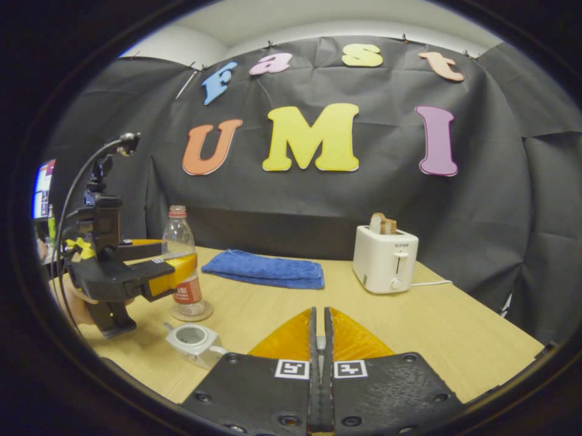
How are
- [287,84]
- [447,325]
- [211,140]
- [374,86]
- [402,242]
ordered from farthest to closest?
[211,140]
[287,84]
[374,86]
[402,242]
[447,325]

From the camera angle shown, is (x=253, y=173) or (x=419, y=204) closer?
(x=419, y=204)

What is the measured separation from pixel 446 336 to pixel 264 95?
1.069 metres

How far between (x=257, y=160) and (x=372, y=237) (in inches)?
20.59

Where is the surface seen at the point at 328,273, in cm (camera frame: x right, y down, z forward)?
(11.0, 18.9, 55.2)

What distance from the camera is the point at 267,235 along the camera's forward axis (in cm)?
69.6

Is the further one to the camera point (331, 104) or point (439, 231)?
point (331, 104)

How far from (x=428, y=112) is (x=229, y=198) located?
32.01 inches

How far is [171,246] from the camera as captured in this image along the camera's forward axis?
0.893ft

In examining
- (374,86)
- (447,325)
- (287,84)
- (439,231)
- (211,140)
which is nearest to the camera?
(447,325)

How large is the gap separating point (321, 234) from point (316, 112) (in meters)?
0.515

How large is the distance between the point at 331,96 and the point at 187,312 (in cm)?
87.5

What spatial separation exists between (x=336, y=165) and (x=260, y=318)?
0.545m

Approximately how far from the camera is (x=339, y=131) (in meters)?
0.596

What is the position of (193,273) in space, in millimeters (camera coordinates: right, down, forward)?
(-171, 104, 290)

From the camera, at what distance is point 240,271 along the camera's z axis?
0.505 m

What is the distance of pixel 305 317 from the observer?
0.401ft

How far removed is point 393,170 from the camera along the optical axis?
0.532 m

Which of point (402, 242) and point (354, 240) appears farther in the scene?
point (354, 240)

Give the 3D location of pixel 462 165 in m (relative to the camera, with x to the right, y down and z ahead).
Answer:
(0.534, -0.200, 0.414)

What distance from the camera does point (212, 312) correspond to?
1.057 ft

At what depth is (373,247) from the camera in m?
0.399

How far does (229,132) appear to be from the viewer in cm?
75.7
